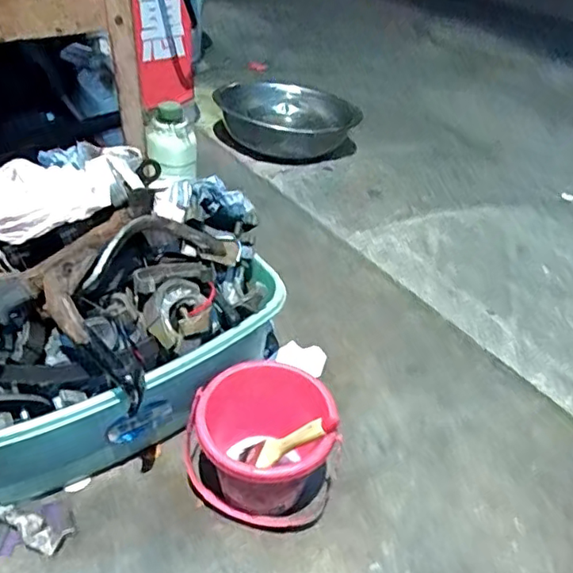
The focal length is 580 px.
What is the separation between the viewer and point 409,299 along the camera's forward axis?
100.4 cm

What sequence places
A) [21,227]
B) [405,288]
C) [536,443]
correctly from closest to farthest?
[21,227] → [536,443] → [405,288]

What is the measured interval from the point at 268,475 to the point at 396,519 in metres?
0.199

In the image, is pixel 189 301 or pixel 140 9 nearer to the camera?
pixel 189 301

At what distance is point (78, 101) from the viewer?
1.083m

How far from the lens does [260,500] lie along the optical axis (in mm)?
648

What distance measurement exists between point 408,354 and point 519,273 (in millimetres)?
409

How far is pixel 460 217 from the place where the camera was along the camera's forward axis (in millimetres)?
1307

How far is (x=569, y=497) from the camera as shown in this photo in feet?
2.371

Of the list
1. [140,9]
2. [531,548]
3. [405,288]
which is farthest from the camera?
[140,9]

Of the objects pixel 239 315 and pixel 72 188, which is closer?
pixel 72 188

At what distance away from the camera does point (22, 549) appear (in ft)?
2.058

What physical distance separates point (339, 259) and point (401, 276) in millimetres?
118

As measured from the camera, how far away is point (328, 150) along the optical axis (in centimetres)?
140.6

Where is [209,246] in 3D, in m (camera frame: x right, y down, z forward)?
(-0.096, -0.051, 0.722)

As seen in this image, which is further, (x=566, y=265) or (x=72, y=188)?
(x=566, y=265)

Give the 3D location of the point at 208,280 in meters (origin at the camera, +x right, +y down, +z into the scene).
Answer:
(-0.097, -0.008, 0.712)

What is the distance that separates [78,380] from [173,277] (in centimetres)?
15.7

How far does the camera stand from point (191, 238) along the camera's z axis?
702mm

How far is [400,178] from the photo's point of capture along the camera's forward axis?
1.432 metres

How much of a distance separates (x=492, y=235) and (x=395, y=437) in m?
0.661

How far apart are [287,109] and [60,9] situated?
897mm

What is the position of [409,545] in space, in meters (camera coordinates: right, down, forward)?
(0.140, 0.295, 0.659)
